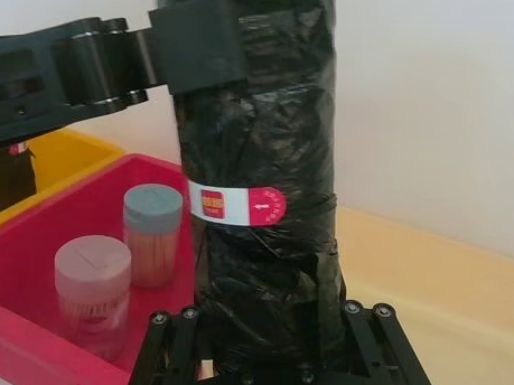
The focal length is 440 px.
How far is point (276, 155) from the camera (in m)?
0.110
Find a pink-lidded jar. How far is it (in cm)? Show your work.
Location: (92, 262)
Edge pixels: (59, 298), (128, 298)
Span in pixels = 128 − 59 = 69 px
True span ≈ 4.3 cm
Depth = focal length × true span / span in pixels = 440 × 4.3 / 69 = 27.4 cm
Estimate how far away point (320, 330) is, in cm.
13.0
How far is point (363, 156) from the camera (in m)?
0.448
